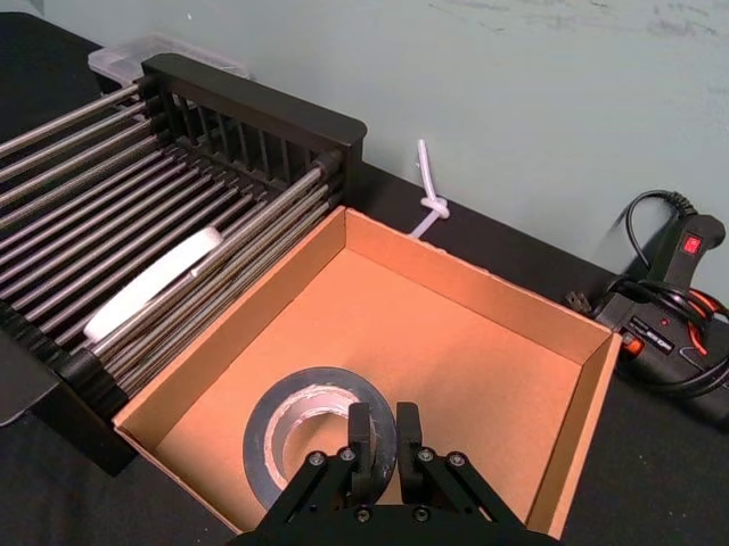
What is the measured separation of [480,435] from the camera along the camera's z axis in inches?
10.09

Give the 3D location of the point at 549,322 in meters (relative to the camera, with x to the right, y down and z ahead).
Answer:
(0.114, 0.027, 0.280)

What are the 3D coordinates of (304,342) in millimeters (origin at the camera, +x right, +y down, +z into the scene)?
(-41, 41, 294)

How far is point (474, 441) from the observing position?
25.4 cm

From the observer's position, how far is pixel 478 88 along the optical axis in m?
0.33

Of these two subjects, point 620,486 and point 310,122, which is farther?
point 310,122

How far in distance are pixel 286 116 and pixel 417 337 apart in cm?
17.9

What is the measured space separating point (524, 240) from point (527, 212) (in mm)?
23

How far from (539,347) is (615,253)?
4.33 inches

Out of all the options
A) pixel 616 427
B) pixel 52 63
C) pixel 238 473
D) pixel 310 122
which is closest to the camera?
pixel 238 473

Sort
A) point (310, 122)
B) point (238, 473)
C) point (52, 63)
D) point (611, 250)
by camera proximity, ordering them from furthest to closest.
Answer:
point (52, 63), point (611, 250), point (310, 122), point (238, 473)

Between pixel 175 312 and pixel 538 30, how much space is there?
276 millimetres

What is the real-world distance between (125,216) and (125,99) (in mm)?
99

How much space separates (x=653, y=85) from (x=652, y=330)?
145mm

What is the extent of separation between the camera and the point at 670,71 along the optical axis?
253mm

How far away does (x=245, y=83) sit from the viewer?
1.136 feet

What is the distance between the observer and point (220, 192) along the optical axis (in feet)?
1.27

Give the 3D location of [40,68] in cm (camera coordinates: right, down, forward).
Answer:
(-40.8, -26.4, 55.4)

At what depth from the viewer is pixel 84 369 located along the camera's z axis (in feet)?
0.63

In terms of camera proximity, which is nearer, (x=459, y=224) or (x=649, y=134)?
(x=649, y=134)

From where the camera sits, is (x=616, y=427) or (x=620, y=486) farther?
(x=616, y=427)

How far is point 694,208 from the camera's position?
0.29m

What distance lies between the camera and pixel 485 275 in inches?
11.30
